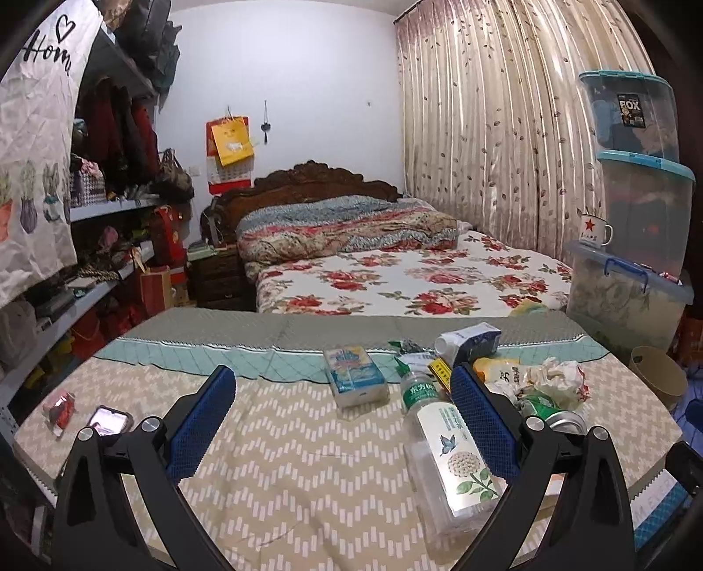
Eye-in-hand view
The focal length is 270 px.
From where the camera sits, does point column 349, row 116 lie nearer than point column 397, row 511? (Y/N)
N
please estimate depth for point column 356, row 504
Report lengths in millimeters. Roughly is fine.
The camera sees point column 356, row 504 at a depth of 192 mm.
How much distance separates the camera from point column 433, row 150 (millimeters)? Roughly is fine.
The distance from the camera to point column 433, row 150 is 1970 mm.
